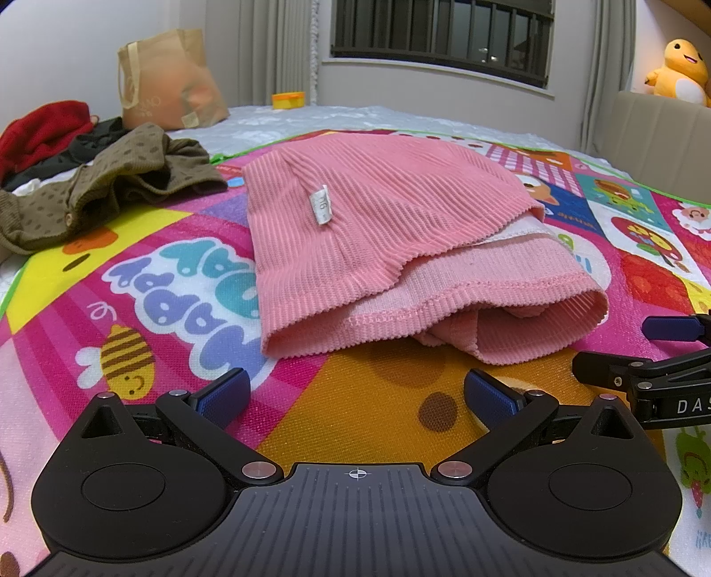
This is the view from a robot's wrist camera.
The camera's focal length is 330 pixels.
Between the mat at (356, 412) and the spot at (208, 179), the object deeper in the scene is the spot at (208, 179).
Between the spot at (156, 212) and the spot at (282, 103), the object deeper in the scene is the spot at (282, 103).
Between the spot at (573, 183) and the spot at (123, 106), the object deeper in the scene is the spot at (123, 106).
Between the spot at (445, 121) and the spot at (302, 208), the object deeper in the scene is the spot at (445, 121).
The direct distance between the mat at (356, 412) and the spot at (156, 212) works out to 0.285 meters.
